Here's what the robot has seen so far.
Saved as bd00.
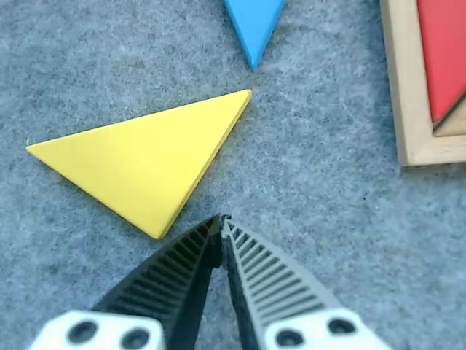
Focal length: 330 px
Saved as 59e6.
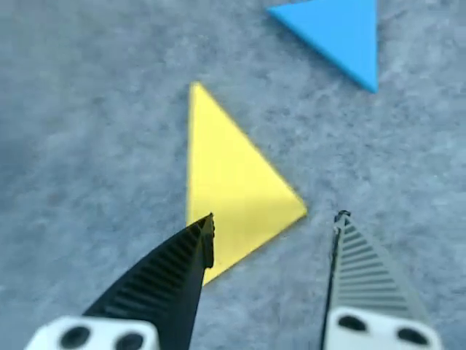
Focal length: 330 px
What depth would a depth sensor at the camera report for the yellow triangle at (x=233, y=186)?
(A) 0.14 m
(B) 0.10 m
(A)
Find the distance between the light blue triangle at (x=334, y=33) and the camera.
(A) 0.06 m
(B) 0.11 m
(B)
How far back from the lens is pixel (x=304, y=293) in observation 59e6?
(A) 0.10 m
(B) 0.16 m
(B)
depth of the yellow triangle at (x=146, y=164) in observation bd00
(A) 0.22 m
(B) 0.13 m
(B)
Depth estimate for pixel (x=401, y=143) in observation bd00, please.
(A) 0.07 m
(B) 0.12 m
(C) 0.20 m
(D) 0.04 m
(B)
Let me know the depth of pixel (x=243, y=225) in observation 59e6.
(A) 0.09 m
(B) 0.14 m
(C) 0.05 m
(B)
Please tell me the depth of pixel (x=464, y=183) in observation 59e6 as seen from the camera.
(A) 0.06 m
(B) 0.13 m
(B)
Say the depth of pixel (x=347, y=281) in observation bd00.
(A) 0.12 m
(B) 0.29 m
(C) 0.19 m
(A)
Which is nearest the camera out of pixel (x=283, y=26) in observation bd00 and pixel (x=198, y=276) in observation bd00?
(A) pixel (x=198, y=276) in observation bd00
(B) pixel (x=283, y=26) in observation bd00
(A)
